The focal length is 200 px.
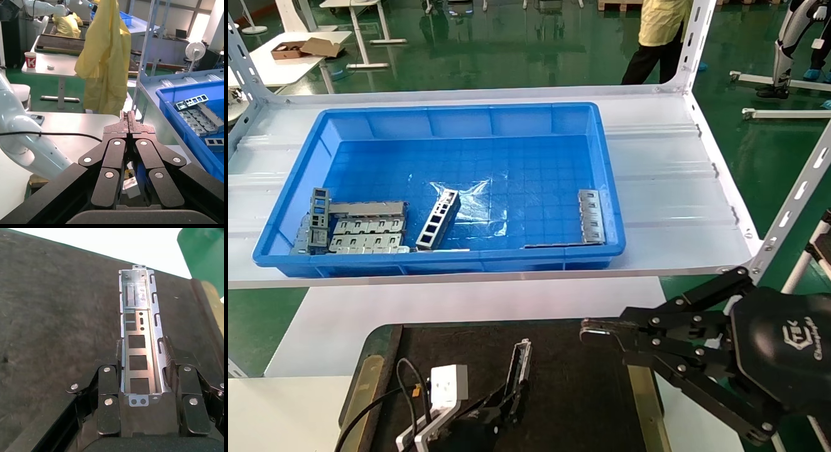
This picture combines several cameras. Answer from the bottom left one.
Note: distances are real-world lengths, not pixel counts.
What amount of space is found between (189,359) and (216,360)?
0.728 ft

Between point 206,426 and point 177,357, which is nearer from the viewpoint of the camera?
point 206,426

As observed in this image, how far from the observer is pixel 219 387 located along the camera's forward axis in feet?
0.33

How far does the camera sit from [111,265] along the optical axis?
31.4 cm

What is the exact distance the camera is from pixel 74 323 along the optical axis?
0.779 ft

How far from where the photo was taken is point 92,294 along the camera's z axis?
0.27 metres

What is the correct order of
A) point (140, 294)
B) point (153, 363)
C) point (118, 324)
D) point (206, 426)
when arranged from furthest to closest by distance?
point (118, 324) > point (140, 294) > point (153, 363) > point (206, 426)

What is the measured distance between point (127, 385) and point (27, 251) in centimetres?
21.3

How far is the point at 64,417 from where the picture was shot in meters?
0.09

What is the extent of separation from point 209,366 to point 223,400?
22.7cm

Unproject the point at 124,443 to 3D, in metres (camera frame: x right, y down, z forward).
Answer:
(0.004, 0.036, 0.069)

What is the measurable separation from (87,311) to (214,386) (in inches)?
7.22

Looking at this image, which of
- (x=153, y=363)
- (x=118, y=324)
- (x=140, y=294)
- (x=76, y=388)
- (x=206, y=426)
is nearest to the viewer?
(x=206, y=426)

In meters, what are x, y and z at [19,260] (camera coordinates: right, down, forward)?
(-0.107, -0.092, 0.248)

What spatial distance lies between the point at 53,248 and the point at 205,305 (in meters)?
0.27

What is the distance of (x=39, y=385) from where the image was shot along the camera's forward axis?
0.629 feet

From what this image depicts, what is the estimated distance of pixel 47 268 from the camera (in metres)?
0.26

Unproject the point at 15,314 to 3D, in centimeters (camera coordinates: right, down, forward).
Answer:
(-9.6, -2.6, 21.4)

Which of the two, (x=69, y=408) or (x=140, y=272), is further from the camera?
(x=140, y=272)

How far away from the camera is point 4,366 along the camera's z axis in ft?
0.61

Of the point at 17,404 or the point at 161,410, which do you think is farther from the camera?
the point at 161,410

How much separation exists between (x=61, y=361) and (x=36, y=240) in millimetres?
170

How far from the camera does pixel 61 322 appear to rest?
23.2 cm
